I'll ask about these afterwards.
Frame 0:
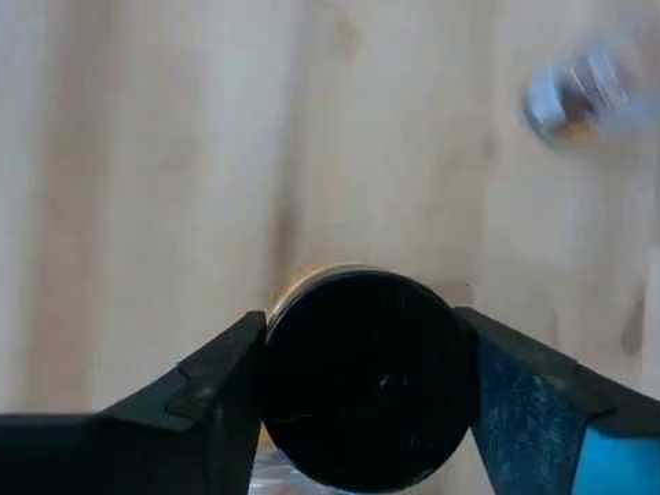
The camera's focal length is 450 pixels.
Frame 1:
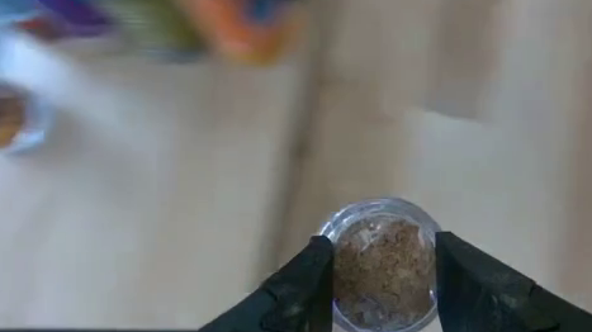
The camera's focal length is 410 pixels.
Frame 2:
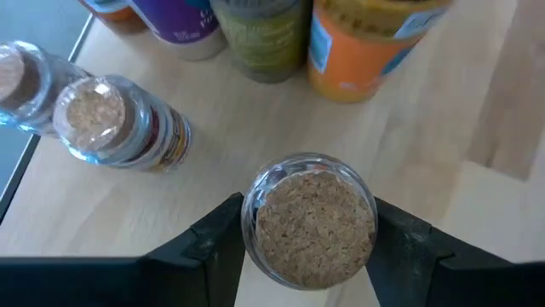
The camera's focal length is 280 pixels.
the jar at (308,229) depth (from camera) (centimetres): 7.2
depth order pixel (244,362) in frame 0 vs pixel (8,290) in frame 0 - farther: pixel (8,290) in frame 0
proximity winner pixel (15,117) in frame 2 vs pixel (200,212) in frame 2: pixel (15,117) in frame 2
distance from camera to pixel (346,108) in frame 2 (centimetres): 15.9
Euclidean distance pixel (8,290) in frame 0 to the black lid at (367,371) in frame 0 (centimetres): 18.3
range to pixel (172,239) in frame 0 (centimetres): 20.1
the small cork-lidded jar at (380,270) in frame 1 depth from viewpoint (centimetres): 9.9
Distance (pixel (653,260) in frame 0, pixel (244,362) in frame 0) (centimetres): 22.9
